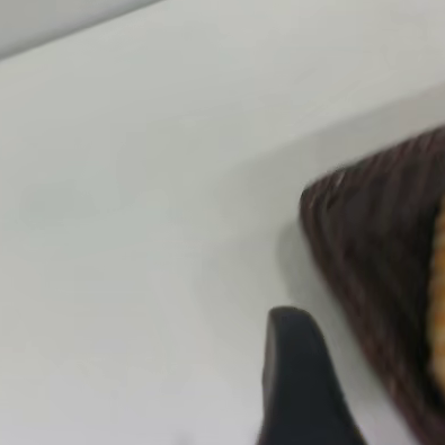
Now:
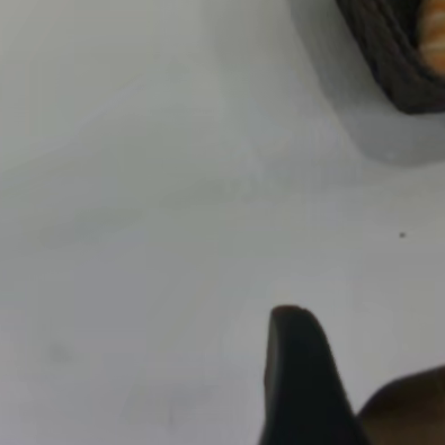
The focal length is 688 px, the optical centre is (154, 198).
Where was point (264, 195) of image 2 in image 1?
out of view
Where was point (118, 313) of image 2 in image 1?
out of view
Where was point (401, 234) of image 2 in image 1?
out of view
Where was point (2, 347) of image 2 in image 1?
out of view
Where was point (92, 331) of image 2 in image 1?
out of view
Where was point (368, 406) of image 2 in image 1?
out of view
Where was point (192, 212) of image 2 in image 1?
out of view
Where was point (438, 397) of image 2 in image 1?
out of view
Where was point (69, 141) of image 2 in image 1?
out of view
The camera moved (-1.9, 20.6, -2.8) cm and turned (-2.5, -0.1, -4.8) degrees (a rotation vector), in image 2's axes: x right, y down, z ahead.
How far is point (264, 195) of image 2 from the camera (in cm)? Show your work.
In image 1: out of view, so can't triangulate
Depth by eye ≈ 49.3 cm
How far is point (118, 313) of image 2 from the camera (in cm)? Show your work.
In image 1: out of view, so can't triangulate
Depth by eye ≈ 47.1 cm
